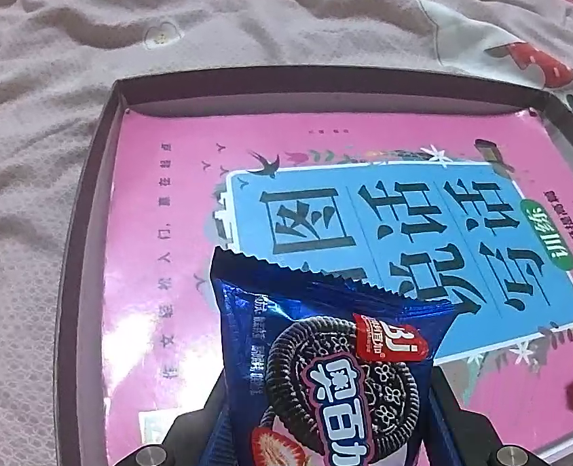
**Question:** I'd like the distance from the camera to the surface at [58, 34]. In mm, please.
**Answer:** 276 millimetres.

**Question:** I'd like the distance from the camera to the surface at [72, 94]. In mm, please.
**Answer:** 237 millimetres.

**Question:** I'd like the distance from the camera to the surface at [134, 409]. In mm, please.
**Answer:** 133 millimetres.

**Question:** I'd like the distance from the camera to the surface at [421, 311]. In mm, please.
**Answer:** 106 millimetres.

**Question:** I'd like the distance from the camera to the surface at [466, 416]. In mm, please.
**Answer:** 86 millimetres.

**Question:** I'd like the distance from the camera to the surface at [379, 138]. In mm, please.
**Answer:** 240 millimetres.

